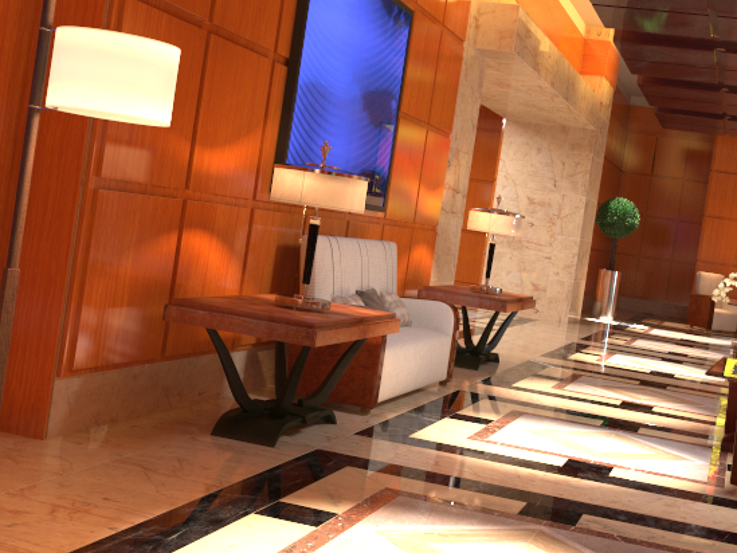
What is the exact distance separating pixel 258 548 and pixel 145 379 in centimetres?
203

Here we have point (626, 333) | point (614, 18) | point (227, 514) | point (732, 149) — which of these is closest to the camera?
point (227, 514)

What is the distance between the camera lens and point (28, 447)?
4766mm

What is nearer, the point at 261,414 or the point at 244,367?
the point at 261,414

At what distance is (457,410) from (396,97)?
7.84 feet

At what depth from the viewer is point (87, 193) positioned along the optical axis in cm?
491

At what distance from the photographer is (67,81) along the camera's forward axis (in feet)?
9.32

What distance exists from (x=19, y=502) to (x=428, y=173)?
6.13m

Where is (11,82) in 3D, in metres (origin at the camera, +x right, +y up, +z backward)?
(-1.44, 0.79, -4.89)

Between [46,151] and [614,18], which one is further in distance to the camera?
[614,18]

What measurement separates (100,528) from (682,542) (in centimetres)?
224

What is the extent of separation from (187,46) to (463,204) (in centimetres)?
600

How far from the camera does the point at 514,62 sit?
11.2m

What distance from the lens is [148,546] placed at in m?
3.68

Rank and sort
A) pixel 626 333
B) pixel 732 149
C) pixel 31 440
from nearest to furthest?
pixel 31 440
pixel 626 333
pixel 732 149

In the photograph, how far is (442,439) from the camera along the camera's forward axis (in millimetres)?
6177

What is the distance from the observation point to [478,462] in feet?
18.7

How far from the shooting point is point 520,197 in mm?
16763

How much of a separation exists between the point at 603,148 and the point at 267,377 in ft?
37.3

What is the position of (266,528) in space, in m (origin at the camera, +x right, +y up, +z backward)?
(-0.34, -0.85, -4.06)

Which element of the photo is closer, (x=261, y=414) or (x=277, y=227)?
(x=261, y=414)

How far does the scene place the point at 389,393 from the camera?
22.5 feet

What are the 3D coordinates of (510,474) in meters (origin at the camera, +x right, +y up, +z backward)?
(0.66, -0.92, -5.52)
